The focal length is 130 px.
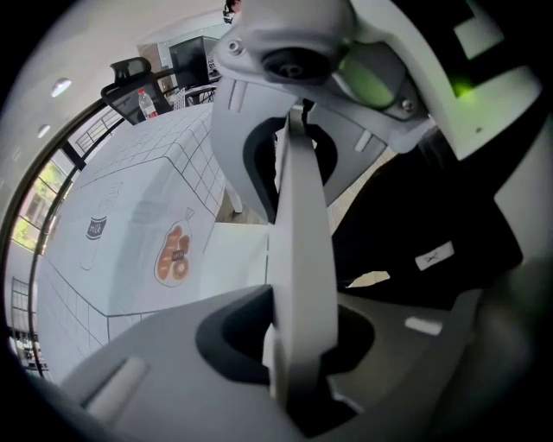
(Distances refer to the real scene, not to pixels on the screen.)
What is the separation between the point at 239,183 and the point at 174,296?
1.048ft

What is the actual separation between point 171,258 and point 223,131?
298 millimetres

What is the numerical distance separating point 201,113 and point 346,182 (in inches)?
19.48

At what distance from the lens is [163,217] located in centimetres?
20.8

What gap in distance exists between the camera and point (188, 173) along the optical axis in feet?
0.903

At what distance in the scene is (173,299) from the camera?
0.217 metres

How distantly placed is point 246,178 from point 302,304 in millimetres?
77

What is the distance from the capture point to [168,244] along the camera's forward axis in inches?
8.79

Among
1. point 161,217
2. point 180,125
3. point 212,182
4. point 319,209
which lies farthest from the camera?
point 212,182

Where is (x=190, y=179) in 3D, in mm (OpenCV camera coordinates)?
(-229, -105, 287)

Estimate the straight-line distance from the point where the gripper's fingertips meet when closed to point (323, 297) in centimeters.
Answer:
6.2

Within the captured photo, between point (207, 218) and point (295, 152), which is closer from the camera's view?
point (295, 152)

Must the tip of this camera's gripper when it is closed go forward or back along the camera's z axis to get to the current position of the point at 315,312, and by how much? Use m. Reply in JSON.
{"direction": "back", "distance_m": 0.062}

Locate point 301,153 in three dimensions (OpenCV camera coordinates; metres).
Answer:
(0.016, -0.053, 0.095)

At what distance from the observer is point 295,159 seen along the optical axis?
0.093m

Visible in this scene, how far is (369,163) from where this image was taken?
64mm

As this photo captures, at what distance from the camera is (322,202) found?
3.16 inches

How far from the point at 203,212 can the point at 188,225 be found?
0.080 metres

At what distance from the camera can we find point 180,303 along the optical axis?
238 mm

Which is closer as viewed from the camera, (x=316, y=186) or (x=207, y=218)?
(x=316, y=186)

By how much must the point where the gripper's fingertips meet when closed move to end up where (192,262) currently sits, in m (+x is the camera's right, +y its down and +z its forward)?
(-0.248, 0.059, 0.198)

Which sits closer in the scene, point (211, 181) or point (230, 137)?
point (230, 137)

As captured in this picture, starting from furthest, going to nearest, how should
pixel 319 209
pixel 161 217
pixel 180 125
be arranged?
1. pixel 180 125
2. pixel 161 217
3. pixel 319 209

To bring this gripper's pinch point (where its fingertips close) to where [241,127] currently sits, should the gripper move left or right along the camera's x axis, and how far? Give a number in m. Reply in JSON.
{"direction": "left", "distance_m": 0.027}

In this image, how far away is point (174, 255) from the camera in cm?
23.9

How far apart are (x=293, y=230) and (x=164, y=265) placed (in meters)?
0.292

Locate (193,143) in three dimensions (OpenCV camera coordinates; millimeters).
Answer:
(-224, -201, 273)
